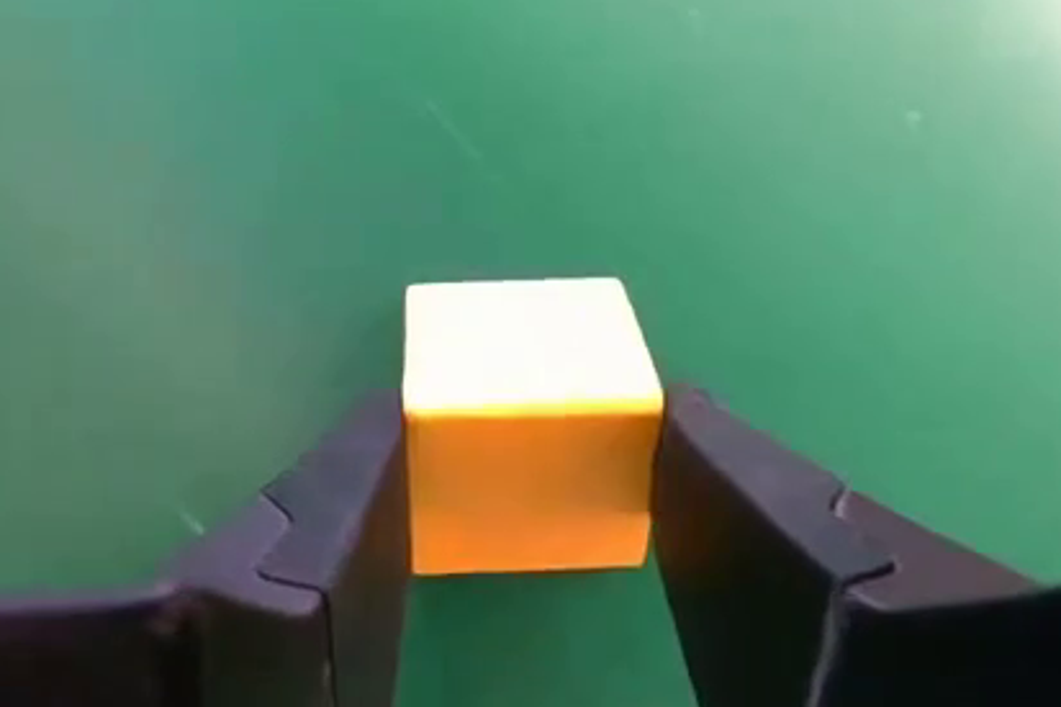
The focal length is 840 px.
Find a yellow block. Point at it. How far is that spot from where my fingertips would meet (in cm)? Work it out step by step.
Where the fingertips would meet: at (539, 421), depth ≈ 10.9 cm
Yellow block: at (530, 425), depth ≈ 9.5 cm
Ahead = object depth − fingertip depth = 9.5 − 10.9 = -1.4 cm
Right of the fingertips ≈ -0.2 cm
Down from the fingertips ≈ -0.2 cm
Distance = √(ahead² + right² + down²) = √((-1.4)² + (-0.2)² + (-0.2)²) = 1.4 cm
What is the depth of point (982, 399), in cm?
12.5
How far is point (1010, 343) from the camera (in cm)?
12.7
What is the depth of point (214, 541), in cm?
6.6
